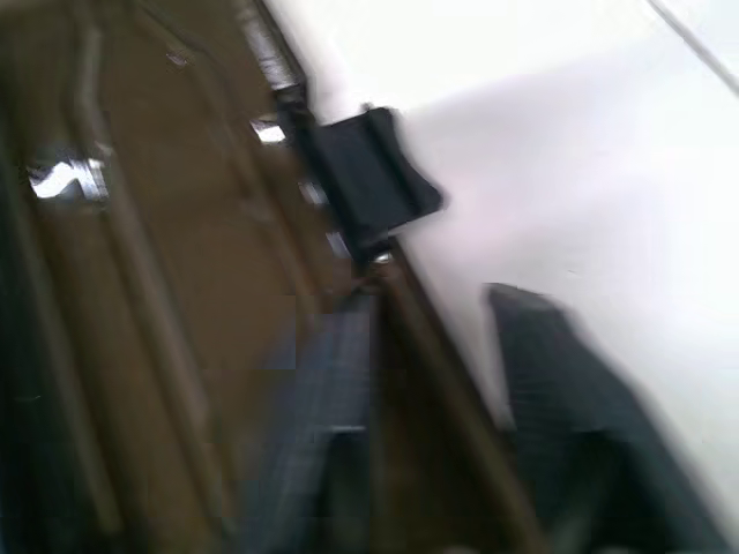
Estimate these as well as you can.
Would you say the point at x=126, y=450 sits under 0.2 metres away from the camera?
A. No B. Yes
B

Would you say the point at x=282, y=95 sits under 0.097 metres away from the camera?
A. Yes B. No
B

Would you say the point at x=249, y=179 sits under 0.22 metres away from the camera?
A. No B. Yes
B

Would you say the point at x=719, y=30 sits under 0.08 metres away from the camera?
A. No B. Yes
A

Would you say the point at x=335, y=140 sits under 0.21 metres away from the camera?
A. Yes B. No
A

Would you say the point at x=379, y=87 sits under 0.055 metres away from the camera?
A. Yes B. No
B

